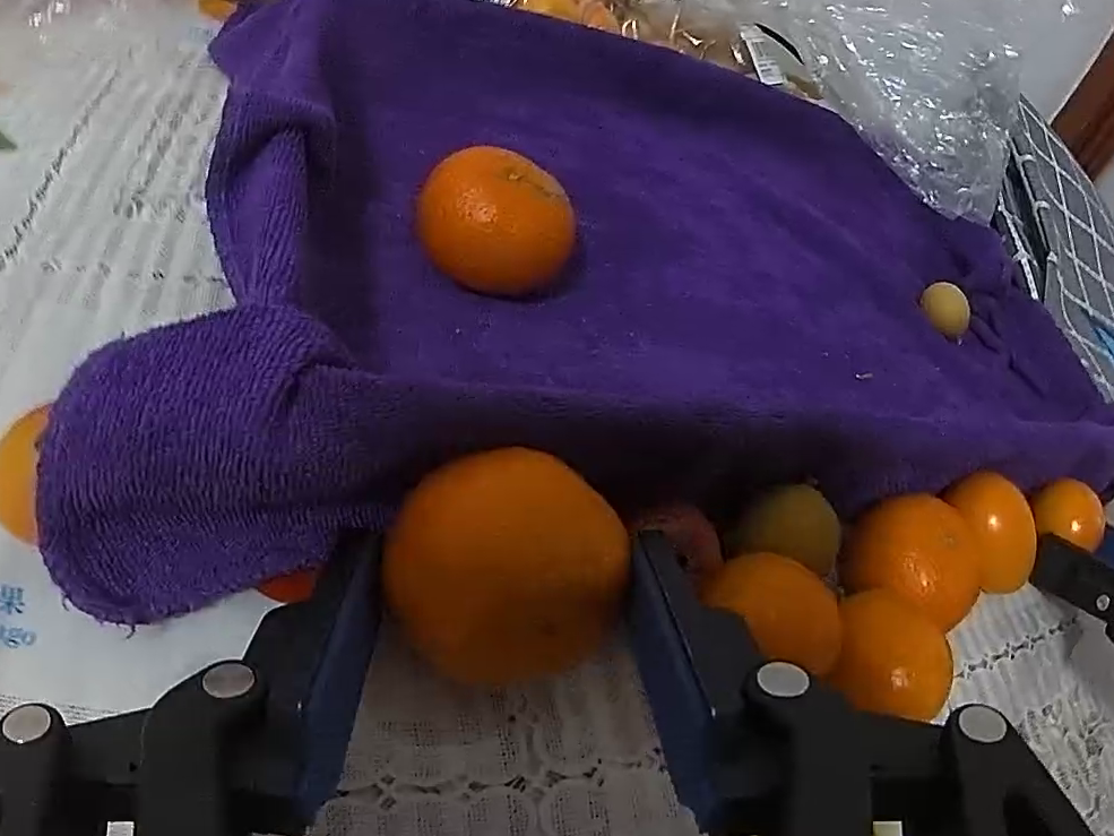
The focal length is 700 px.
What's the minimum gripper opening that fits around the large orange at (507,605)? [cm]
3.9

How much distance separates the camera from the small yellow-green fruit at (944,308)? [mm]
246

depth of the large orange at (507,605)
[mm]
98

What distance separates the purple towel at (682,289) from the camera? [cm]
21.5

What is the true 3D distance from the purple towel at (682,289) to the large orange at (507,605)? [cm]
14.3

